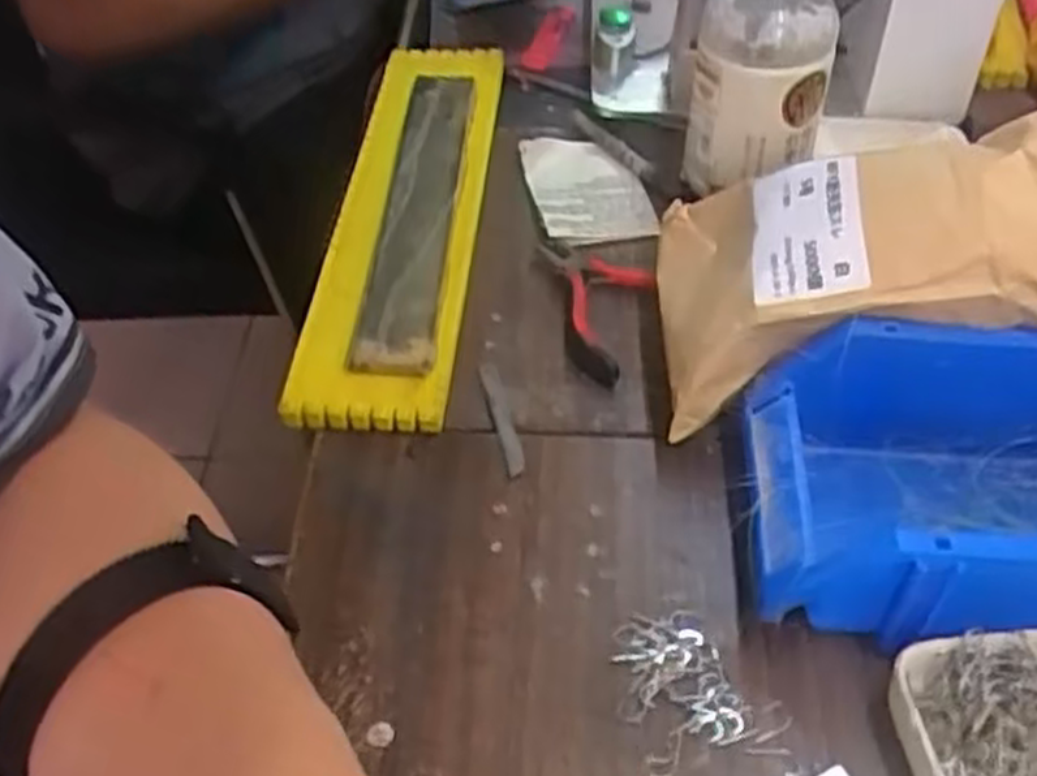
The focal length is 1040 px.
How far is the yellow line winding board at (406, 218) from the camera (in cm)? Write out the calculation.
Opposite edges: (425, 49), (358, 430)
Physical span ≈ 23.2 cm
Span in the image = √((425 − 358)² + (430 − 49)²) = 387 px
Depth = focal length × physical span ÷ span in the image = 1040 × 23.2 ÷ 387 = 62.3 cm
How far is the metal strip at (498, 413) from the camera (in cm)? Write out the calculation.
Opposite edges: (484, 363), (520, 475)
Physical span ≈ 5.9 cm
Span in the image = √((520 − 484)² + (475 − 363)²) = 118 px
Depth = focal length × physical span ÷ span in the image = 1040 × 5.9 ÷ 118 = 52.0 cm
